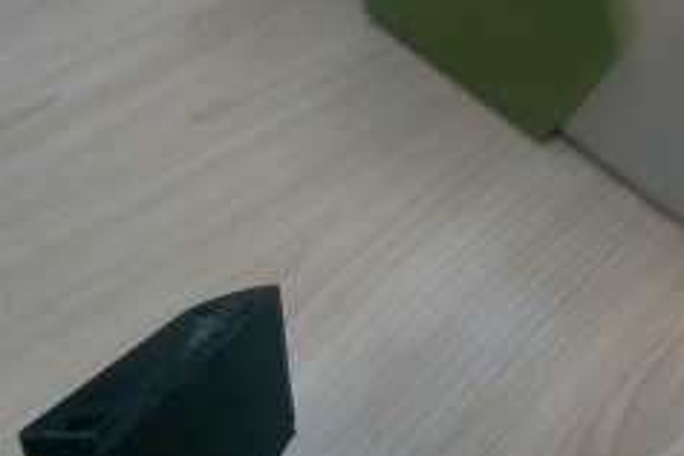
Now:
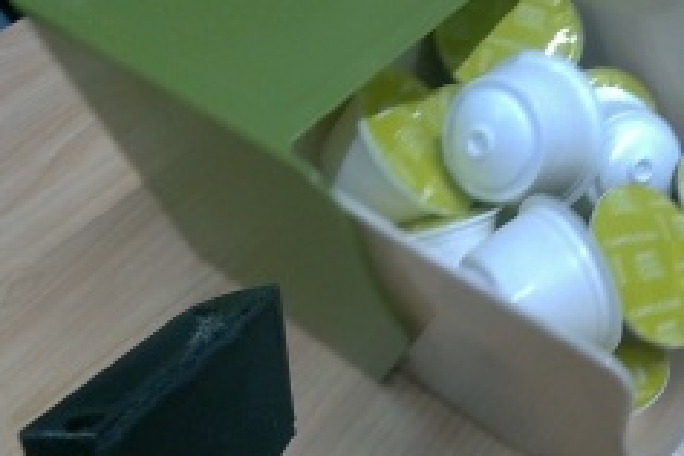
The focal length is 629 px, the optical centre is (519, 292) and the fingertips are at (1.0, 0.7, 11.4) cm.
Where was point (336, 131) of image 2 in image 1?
out of view
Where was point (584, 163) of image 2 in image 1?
out of view
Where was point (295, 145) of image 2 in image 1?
out of view
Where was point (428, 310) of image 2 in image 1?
[640, 14]
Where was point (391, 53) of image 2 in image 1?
out of view
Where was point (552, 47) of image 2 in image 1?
out of view
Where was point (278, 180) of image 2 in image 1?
out of view
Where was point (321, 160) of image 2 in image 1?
out of view
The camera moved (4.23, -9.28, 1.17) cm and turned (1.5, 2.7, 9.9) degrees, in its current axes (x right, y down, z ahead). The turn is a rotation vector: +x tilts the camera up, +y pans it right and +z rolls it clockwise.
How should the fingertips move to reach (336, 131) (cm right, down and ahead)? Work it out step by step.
Match in image 1: out of view, so can't triangulate
Estimated depth: about 19.0 cm
Right of the camera = (x - centre x) * depth / focal length = (336 - 519) * 19.0 / 629 = -5.5 cm
Down from the camera = (y - centre y) * depth / focal length = (131 - 292) * 19.0 / 629 = -4.9 cm
Offset = (right, down, depth) - fingertips = (-5.5, -4.9, 19.0) - (1.0, 0.7, 11.4) = (-6.5, -5.6, 7.6) cm
Between the fingers? no
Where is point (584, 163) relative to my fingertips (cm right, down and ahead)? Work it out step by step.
Match in image 1: out of view, so can't triangulate
Estimated depth: about 19.9 cm
Right of the camera = (x - centre x) * depth / focal length = (584 - 519) * 19.9 / 629 = 2.1 cm
Down from the camera = (y - centre y) * depth / focal length = (163 - 292) * 19.9 / 629 = -4.1 cm
Offset = (right, down, depth) - fingertips = (2.1, -4.1, 19.9) - (1.0, 0.7, 11.4) = (1.1, -4.8, 8.5) cm
Between the fingers? no
